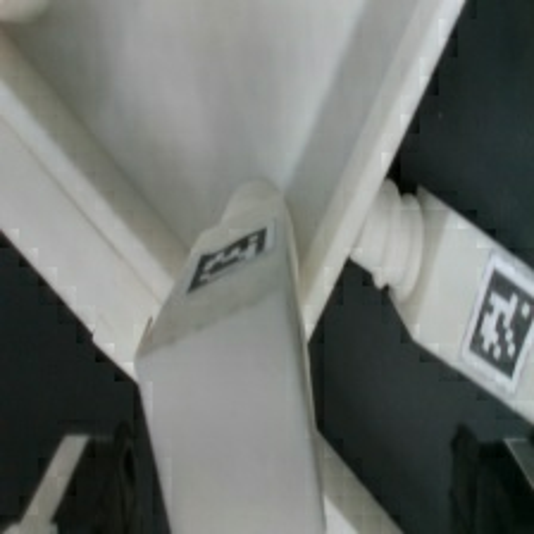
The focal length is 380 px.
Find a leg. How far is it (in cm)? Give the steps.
Position in the image: (227, 358)
Edges: (137, 374), (305, 355)
Span in pixels = sqrt((305 - 137)^2 + (374 - 355)^2) = 169 px
Physical span: about 3.3 cm
Depth = focal length * physical span / span in pixels = 380 * 3.3 / 169 = 7.4 cm
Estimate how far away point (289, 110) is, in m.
0.158
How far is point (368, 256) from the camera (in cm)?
15.0
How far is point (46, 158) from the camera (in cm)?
13.4
